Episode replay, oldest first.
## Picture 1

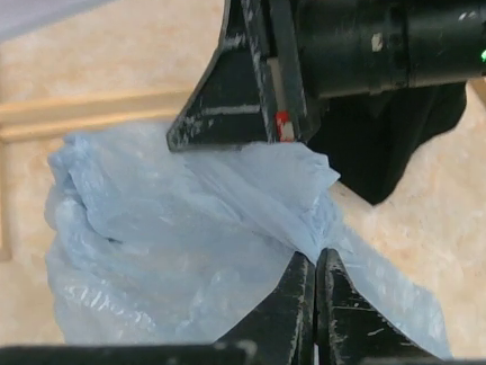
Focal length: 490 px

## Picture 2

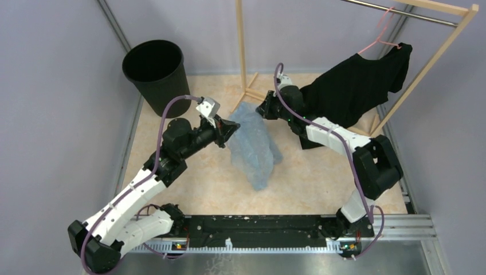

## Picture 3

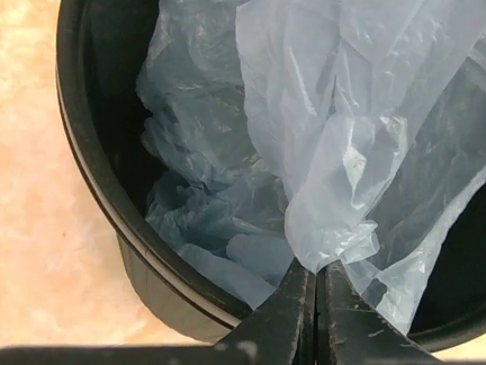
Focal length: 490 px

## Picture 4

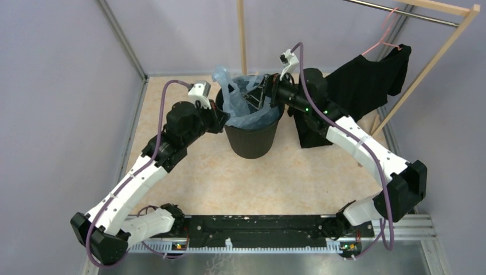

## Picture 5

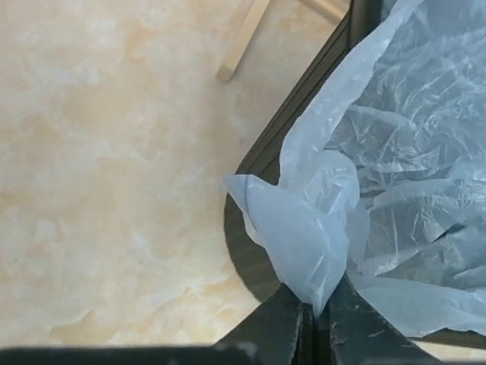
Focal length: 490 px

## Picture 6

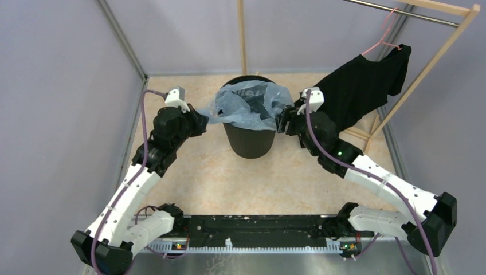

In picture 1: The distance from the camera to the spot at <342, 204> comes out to 51.5 centimetres.
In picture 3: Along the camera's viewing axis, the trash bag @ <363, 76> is 14.7 centimetres out.
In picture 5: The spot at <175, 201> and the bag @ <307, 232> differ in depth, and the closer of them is the bag @ <307, 232>.
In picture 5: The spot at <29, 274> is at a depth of 36.3 centimetres.
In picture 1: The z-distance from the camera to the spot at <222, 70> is 29.1 centimetres.
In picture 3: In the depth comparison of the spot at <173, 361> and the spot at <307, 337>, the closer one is the spot at <173, 361>.
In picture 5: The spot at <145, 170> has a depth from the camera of 40.9 centimetres.
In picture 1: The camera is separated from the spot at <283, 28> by 25.0 centimetres.
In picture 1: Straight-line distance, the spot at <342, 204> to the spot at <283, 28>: 29.7 centimetres.
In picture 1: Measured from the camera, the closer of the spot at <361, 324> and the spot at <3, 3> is the spot at <361, 324>.
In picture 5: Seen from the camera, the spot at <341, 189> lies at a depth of 12.5 centimetres.
